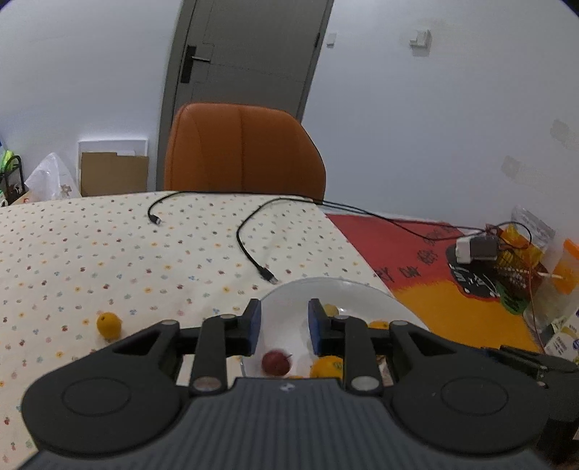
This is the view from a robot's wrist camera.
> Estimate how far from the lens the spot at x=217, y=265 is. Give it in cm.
Around 33.1 centimetres
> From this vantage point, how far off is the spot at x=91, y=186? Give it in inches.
Around 50.7 inches
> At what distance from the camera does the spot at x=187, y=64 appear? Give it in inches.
Around 47.3 inches
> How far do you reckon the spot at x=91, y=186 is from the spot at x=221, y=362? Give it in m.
Around 1.725 metres
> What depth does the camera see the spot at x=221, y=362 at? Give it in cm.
Around 7.0 centimetres
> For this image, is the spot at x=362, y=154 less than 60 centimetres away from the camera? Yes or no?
No
